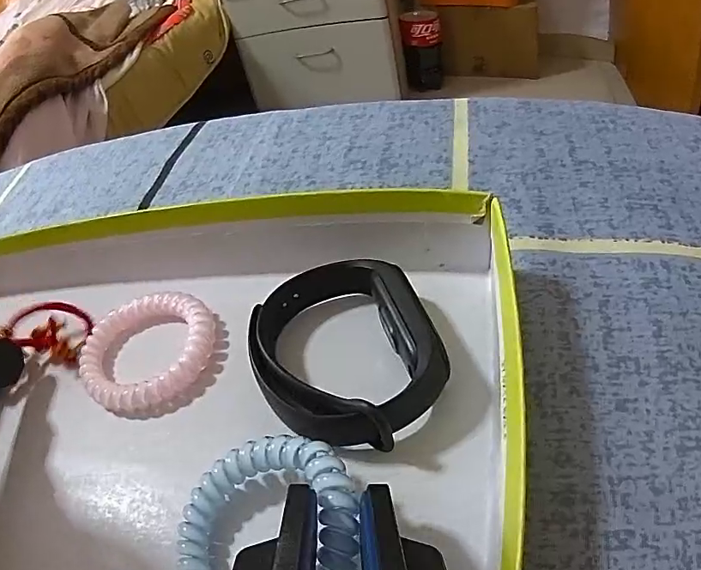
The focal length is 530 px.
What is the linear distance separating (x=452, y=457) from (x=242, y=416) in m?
0.064

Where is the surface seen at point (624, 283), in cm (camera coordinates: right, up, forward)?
(9.5, 0.3, 16.8)

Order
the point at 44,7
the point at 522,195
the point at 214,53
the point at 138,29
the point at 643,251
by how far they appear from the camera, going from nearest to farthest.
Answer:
the point at 643,251
the point at 522,195
the point at 138,29
the point at 214,53
the point at 44,7

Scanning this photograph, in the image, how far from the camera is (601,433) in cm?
13.2

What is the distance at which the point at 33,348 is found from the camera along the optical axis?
19.5 cm

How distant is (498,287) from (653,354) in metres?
0.057

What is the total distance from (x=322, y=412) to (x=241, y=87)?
1387 mm

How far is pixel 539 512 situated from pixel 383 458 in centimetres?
4.5

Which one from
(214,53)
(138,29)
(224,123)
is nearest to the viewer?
(224,123)

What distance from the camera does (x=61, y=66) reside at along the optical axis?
2.555 ft

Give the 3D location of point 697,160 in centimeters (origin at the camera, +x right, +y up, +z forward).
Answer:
(16.5, 6.7, 21.1)

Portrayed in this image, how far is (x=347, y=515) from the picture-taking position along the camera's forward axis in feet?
0.370

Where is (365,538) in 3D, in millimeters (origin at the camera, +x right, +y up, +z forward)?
(3, -49, 94)

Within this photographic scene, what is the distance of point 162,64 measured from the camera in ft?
3.245

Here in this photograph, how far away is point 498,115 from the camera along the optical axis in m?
0.254

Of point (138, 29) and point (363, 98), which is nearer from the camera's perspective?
point (138, 29)

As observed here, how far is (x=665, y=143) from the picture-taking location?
0.222m

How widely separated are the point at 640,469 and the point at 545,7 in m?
1.643

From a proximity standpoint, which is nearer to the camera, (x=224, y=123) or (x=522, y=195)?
(x=522, y=195)

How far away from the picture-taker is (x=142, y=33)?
0.995m

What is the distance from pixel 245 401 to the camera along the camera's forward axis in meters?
0.159

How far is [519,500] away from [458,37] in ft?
4.776

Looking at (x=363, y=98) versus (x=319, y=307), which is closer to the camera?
(x=319, y=307)
